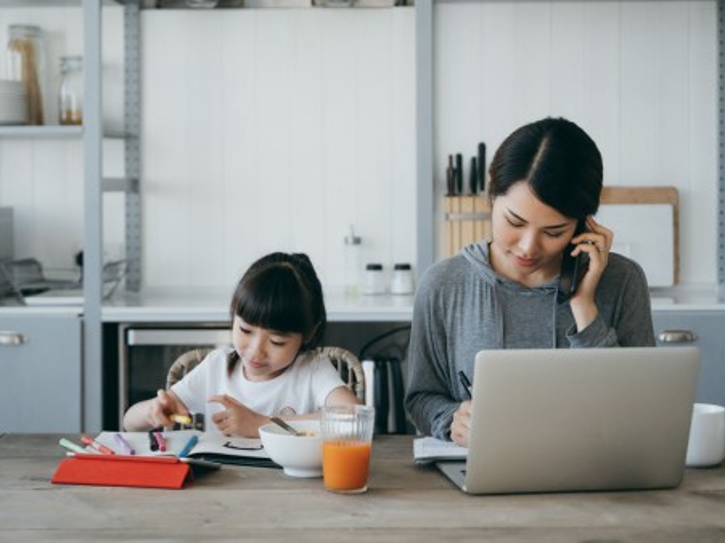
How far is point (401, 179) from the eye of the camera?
4236 mm

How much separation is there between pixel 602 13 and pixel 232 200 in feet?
4.53

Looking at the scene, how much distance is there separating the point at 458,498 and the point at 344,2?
258 cm

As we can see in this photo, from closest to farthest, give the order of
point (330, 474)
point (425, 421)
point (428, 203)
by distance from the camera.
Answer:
point (330, 474), point (425, 421), point (428, 203)

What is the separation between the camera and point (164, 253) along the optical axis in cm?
429

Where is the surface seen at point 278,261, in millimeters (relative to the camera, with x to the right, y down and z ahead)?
(-172, -22, 2622)

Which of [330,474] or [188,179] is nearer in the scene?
[330,474]

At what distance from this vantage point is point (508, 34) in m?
4.19

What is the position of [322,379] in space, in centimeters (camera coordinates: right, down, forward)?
(-8, 22, 263)

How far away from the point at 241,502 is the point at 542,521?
45 centimetres

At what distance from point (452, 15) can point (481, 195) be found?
618mm

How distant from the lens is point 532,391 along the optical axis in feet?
6.00

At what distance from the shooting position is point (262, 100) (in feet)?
14.0

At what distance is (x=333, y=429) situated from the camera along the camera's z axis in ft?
6.37

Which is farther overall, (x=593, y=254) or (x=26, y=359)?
(x=26, y=359)

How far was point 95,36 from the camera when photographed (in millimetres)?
3765

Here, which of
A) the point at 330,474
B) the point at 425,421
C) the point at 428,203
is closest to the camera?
the point at 330,474

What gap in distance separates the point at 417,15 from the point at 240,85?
787 millimetres

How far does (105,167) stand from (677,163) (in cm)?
191

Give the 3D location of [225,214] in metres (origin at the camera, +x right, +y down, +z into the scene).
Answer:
(-0.46, -0.19, 4.27)

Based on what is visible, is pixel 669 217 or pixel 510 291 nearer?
pixel 510 291

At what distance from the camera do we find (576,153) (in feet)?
7.54

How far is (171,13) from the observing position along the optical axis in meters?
4.24
